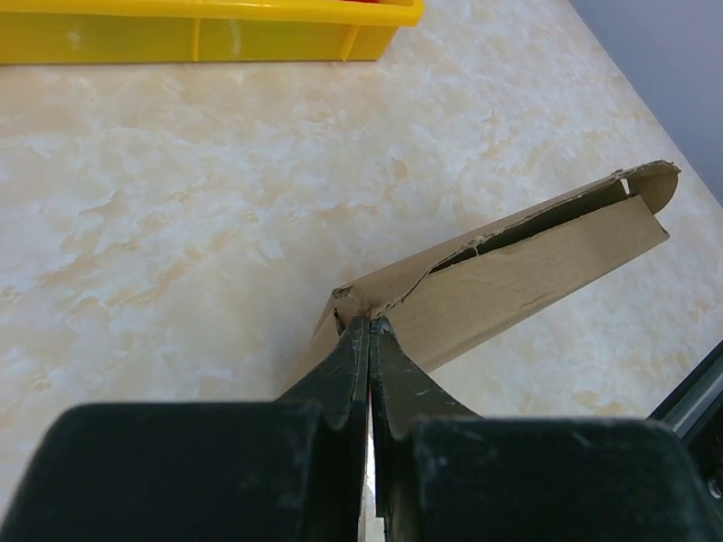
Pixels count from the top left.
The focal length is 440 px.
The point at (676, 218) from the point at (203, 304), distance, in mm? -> 517
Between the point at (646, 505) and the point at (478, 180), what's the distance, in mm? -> 391
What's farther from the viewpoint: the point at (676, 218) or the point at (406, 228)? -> point at (676, 218)
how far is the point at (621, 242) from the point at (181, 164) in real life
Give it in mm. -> 268
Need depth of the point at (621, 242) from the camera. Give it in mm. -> 214
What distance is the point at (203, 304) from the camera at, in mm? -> 265
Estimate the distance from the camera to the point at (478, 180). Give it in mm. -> 399
